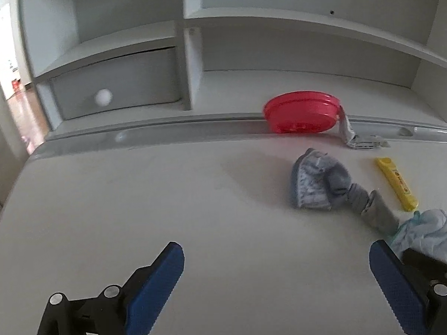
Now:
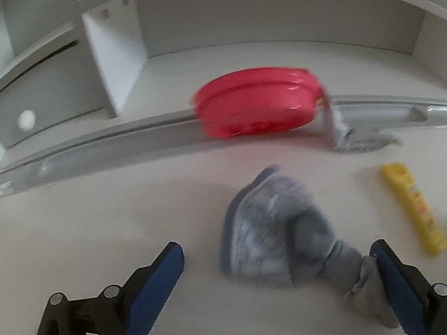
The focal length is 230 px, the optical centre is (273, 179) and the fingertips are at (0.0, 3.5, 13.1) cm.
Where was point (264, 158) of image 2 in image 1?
[304, 146]
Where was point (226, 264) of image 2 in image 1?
[294, 195]
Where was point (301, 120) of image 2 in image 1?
[327, 125]
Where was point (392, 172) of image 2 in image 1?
[382, 161]
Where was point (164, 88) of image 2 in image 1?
[224, 95]
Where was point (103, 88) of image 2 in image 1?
[187, 86]
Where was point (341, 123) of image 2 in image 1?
[350, 129]
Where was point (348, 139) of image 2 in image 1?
[354, 140]
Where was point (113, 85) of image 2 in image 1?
[192, 86]
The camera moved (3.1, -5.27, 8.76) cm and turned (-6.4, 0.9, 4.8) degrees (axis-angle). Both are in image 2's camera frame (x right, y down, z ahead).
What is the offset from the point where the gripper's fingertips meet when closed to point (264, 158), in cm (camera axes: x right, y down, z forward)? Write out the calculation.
Same point in image 1: (304, 146)
Lens distortion: small
With the camera's turn undone = (304, 146) rotated by (6.4, -0.9, -4.8) degrees = (297, 117)
Parallax in y = 117 - 158 = -41 px
Pixels from centre = 117 - 179 = -62 px
Depth = (focal length · move down - pixels from centre · move ahead) / parallax = (230 · (-5.27) - (-62) · 8.76) / (-41) = (-1212.1 - (-543.12)) / (-41) = -668.98 / (-41) = 16.3 cm
Right of the camera = (x - centre x) · depth / focal length = (264 - 273) · 16.3 / 230 = -0.6 cm
Down from the camera = (y - centre y) · depth / focal length = (158 - 179) · 16.3 / 230 = -1.5 cm
Offset = (right, down, depth) - fingertips = (-0.6, -1.5, 16.3) - (0.0, 3.5, 13.1) = (-0.6, -5.0, 3.2) cm
Between the fingers? no
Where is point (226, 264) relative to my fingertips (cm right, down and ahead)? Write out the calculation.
Same point in image 1: (294, 195)
Lens distortion: small
With the camera's turn undone = (294, 195) rotated by (6.4, -0.9, -4.8) degrees = (291, 168)
Parallax in y = 168 - 264 = -96 px
Pixels from centre = 168 - 179 = -11 px
Depth = (focal length · move down - pixels from centre · move ahead) / parallax = (230 · (-5.27) - (-11) · 8.76) / (-96) = (-1212.1 - (-96.36)) / (-96) = -1115.74 / (-96) = 11.6 cm
Right of the camera ≈ -2.5 cm
Down from the camera ≈ 4.6 cm
Offset = (right, down, depth) - fingertips = (-2.5, 4.6, 11.6) - (0.0, 3.5, 13.1) = (-2.5, 1.1, -1.5) cm
Between the fingers? maybe
